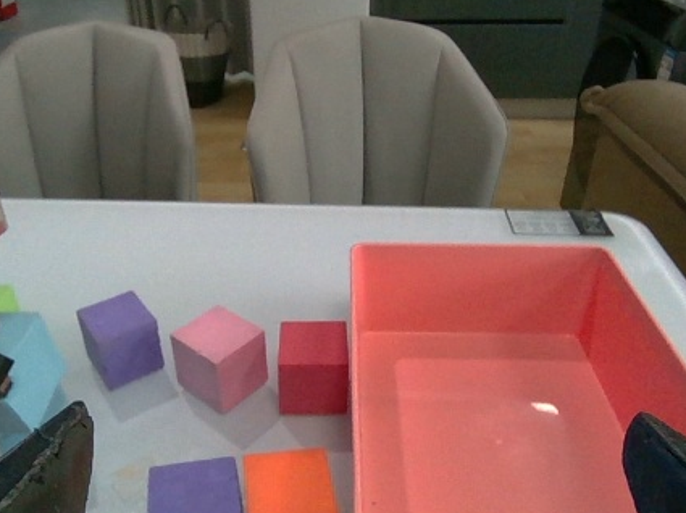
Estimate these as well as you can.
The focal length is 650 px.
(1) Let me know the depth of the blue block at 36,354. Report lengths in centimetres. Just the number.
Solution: 46.7
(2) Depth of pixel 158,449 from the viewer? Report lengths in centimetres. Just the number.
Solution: 53.6
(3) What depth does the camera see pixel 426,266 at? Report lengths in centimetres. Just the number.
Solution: 63.9
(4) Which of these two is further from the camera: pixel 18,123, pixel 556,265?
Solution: pixel 18,123
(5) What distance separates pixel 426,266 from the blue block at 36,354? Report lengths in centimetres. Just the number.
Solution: 36.2
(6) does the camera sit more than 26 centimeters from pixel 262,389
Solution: Yes
